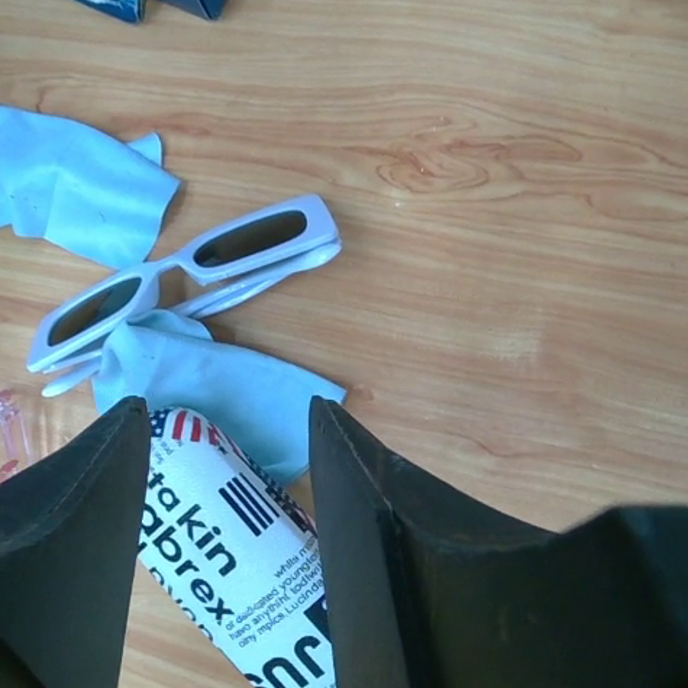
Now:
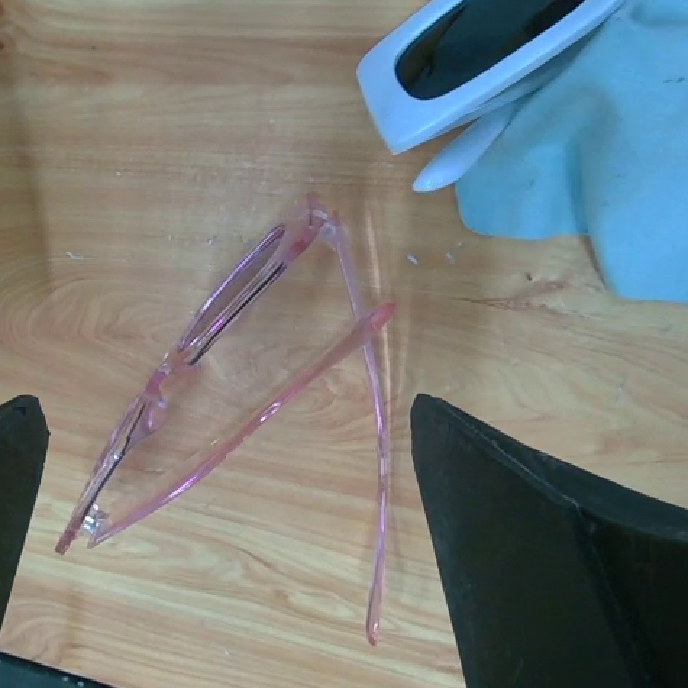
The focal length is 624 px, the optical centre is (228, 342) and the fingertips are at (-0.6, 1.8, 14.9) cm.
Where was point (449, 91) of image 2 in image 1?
[56, 345]
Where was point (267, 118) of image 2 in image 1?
out of view
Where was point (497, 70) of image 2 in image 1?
[77, 337]
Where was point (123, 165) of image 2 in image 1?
out of view
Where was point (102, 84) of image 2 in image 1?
out of view
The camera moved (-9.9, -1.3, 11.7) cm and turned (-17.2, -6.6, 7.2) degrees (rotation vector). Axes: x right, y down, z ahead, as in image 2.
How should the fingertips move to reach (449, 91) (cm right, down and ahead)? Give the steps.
Same point in image 1: (56, 345)
Lens distortion: small
Corrected for the turn = (56, 345) rotated by (17.2, 6.6, -7.2) degrees = (116, 173)
Shift in x = 116 - 449 = -333 px
Pixels from centre = 116 - 228 = -112 px
Depth = (focal length * move right - pixels from centre * move ahead) / shift = (624 * (-9.9) - (-112) * 11.7) / (-333) = (-6177.6 - (-1310.4)) / (-333) = -4867.2 / (-333) = 14.6 cm
Right of the camera = (x - centre x) * depth / focal length = (449 - 228) * 14.6 / 624 = 5.2 cm
Down from the camera = (y - centre y) * depth / focal length = (91 - 342) * 14.6 / 624 = -5.9 cm
Offset = (right, down, depth) - fingertips = (5.2, -5.9, 14.6) - (-0.6, 1.8, 14.9) = (5.8, -7.7, -0.3) cm
Is that point where the fingertips would close? no
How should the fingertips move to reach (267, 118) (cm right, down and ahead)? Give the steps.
Same point in image 1: out of view, so can't triangulate
Depth ≈ 19.2 cm
Right of the camera = (x - centre x) * depth / focal length = (267 - 228) * 19.2 / 624 = 1.2 cm
Down from the camera = (y - centre y) * depth / focal length = (118 - 342) * 19.2 / 624 = -6.9 cm
Offset = (right, down, depth) - fingertips = (1.2, -6.9, 19.2) - (-0.6, 1.8, 14.9) = (1.8, -8.7, 4.3) cm
Is that point where the fingertips would close? no
